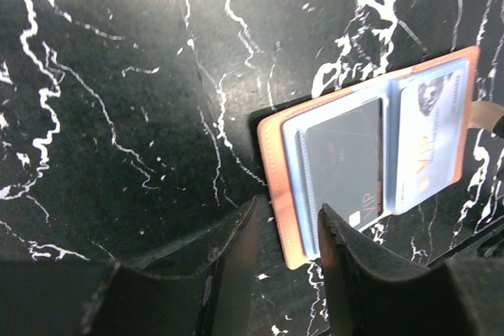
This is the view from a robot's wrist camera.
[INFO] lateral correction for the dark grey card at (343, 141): right
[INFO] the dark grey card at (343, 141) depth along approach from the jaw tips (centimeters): 3.5
